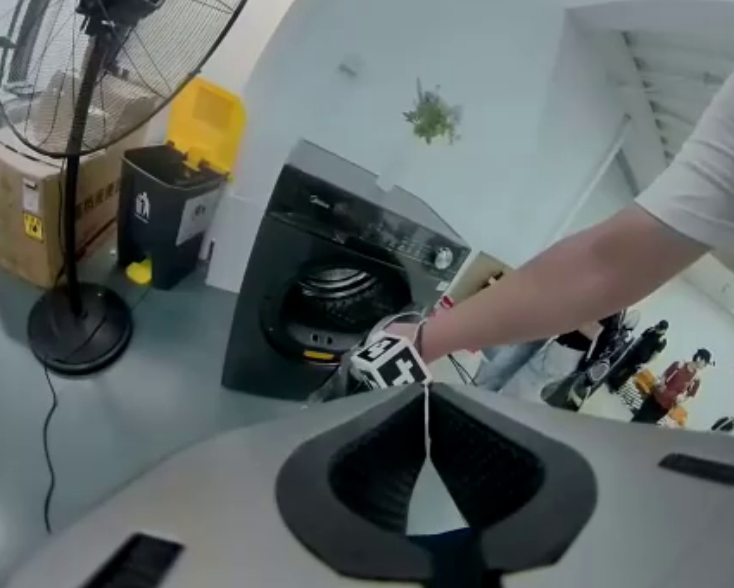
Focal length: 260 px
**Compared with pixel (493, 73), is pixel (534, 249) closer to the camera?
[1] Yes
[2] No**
[2]

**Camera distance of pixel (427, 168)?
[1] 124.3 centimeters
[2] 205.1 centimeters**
[1]

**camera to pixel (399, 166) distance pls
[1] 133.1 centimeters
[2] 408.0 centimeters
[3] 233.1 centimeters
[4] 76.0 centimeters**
[4]

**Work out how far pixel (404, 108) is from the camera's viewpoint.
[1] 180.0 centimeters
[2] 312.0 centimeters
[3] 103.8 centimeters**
[3]

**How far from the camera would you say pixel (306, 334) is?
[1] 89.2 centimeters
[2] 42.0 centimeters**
[1]

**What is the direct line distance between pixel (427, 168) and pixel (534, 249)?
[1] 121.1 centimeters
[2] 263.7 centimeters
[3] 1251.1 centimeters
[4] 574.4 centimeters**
[1]

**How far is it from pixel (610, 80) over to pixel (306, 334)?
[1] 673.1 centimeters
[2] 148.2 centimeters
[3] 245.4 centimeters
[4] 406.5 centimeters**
[3]

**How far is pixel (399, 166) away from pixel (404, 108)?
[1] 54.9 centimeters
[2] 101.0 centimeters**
[1]

